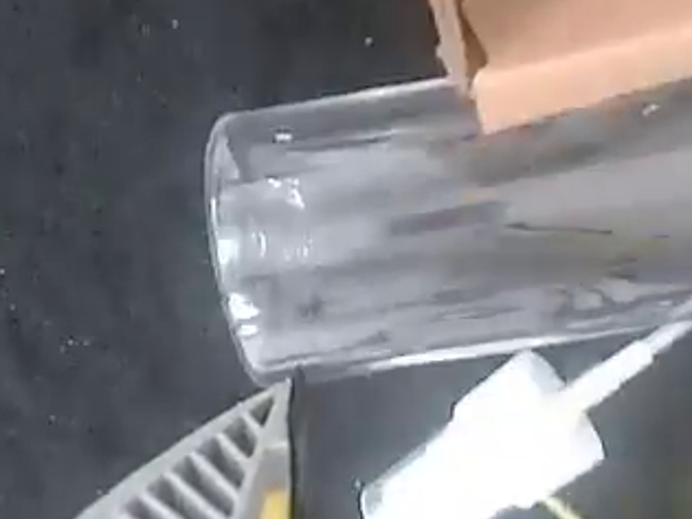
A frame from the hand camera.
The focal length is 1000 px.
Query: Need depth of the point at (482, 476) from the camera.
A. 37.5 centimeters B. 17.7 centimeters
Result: B.
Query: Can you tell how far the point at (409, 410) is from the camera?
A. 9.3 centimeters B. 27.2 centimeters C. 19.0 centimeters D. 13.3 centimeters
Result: C.
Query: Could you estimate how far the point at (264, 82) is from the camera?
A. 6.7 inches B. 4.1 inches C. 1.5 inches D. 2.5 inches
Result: A.
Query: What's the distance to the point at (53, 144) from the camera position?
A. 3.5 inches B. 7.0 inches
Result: B.
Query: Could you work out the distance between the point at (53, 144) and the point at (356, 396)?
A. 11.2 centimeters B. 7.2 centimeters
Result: B.
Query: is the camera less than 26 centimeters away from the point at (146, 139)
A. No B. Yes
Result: B.
